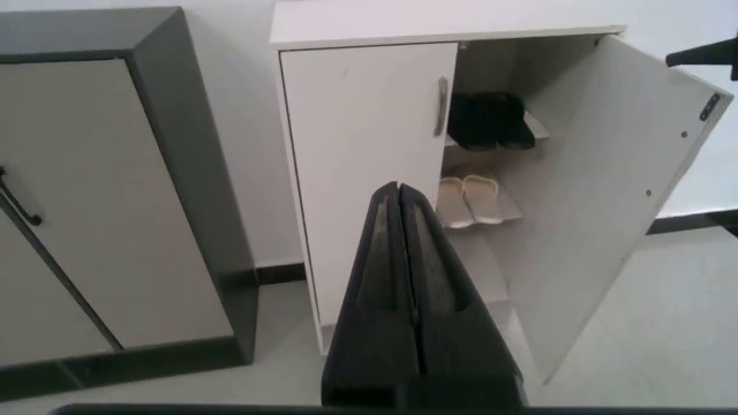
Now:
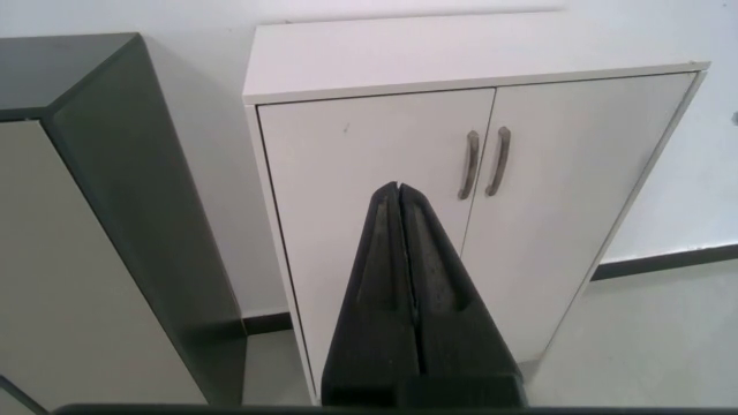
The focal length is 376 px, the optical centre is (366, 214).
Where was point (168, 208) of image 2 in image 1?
[201, 152]
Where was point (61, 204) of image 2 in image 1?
[131, 127]
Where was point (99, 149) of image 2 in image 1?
[158, 88]
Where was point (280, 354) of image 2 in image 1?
[288, 302]
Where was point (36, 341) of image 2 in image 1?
[97, 252]
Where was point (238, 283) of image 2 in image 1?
[251, 236]
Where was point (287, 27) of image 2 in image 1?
[298, 4]
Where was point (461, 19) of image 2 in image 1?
out of view
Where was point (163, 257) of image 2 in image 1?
[197, 188]
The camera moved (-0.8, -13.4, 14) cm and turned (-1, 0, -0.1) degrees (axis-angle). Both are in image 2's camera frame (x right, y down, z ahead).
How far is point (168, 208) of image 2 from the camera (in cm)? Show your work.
Match in image 1: (201, 152)
Lens distortion: small
Corrected for the turn = (201, 152) rotated by (1, 0, 0.1) degrees = (201, 145)
Disparity in y = 145 − 208 = -63 px
Pixels from centre = 145 − 214 = -69 px
Depth = (focal length × move down − pixels from centre × move ahead) / disparity = (376 × (-13.4) − (-69) × 14) / (-63) = (-5038.4 − (-966)) / (-63) = -4072.4 / (-63) = 64.6 cm
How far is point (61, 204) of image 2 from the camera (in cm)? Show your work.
Match in image 1: (131, 127)
Lens distortion: small
Corrected for the turn = (131, 127) rotated by (1, 0, 0.1) degrees = (130, 120)
Disparity in y = 120 − 204 = -84 px
Pixels from centre = 120 − 214 = -94 px
Depth = (focal length × move down − pixels from centre × move ahead) / disparity = (376 × (-13.4) − (-94) × 14) / (-84) = (-5038.4 − (-1316)) / (-84) = -3722.4 / (-84) = 44.3 cm
